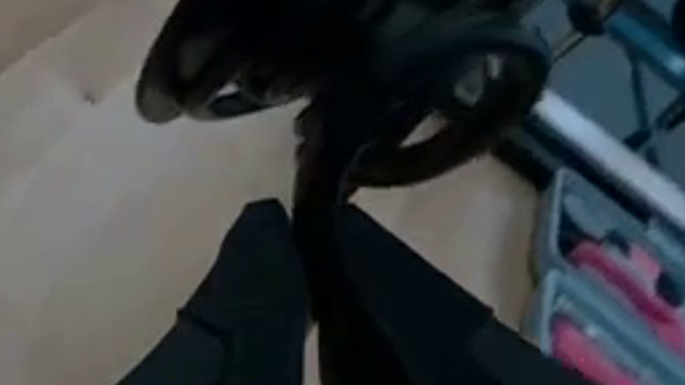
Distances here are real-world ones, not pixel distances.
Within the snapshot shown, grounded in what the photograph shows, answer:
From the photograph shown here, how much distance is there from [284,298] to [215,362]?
1.3 cm

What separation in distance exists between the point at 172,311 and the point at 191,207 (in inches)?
2.49

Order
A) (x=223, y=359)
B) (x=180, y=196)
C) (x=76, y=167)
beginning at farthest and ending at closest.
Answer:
1. (x=180, y=196)
2. (x=76, y=167)
3. (x=223, y=359)

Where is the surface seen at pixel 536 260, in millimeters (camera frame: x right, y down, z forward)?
(115, 40, 561)

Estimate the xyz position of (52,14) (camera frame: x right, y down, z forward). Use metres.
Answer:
(-0.154, -0.094, 0.438)

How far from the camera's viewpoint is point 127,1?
490 mm

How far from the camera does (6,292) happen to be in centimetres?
31.8

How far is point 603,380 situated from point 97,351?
286 mm

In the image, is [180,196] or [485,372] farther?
[180,196]

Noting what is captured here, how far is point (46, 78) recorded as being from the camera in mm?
405

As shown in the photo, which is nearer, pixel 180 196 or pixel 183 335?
pixel 183 335

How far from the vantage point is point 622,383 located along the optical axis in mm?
507

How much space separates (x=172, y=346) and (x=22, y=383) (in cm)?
25.6

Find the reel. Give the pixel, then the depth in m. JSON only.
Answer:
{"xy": [341, 12], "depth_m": 0.123}

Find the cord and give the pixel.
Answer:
(306,185)

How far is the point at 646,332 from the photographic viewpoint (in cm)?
55.8

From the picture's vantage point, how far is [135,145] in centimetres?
41.5

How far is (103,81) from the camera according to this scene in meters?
0.431

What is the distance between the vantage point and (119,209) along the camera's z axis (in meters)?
0.382
